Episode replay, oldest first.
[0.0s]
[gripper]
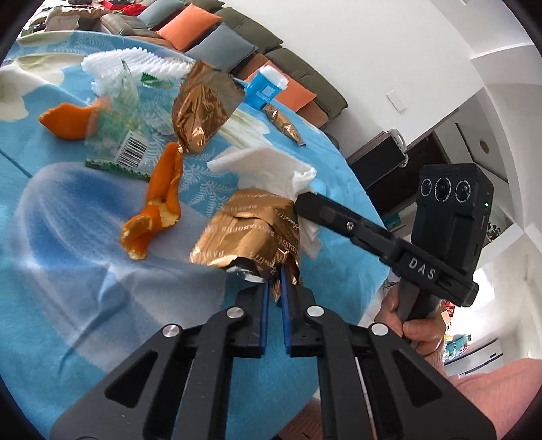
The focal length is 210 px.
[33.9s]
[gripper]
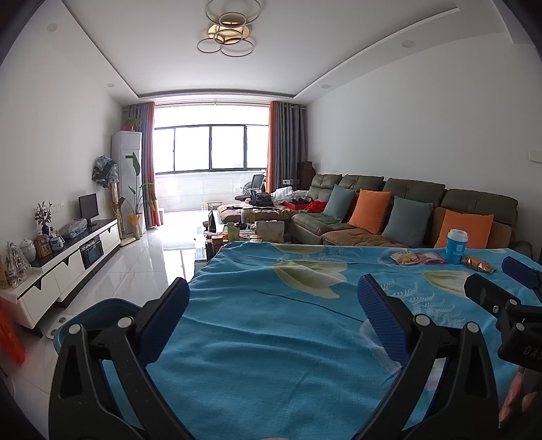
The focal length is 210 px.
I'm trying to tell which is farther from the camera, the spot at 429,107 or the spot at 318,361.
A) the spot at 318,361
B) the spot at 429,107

B

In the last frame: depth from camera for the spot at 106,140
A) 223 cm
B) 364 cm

A

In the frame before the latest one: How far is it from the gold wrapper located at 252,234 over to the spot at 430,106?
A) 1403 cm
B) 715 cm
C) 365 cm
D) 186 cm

D

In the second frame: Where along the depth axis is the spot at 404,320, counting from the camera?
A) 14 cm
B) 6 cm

B

